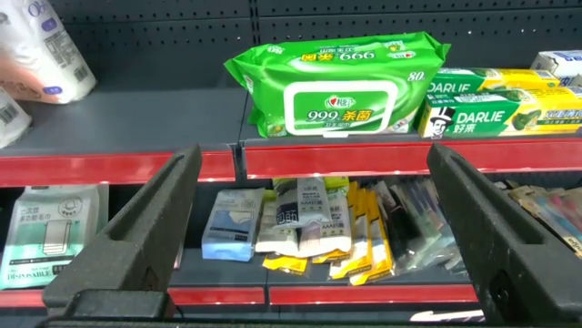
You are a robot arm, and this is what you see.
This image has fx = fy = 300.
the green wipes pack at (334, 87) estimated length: 19.9 cm
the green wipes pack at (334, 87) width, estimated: 11.2 cm
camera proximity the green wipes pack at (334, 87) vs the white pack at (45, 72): the green wipes pack
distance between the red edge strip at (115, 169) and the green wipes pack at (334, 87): 29.2 cm
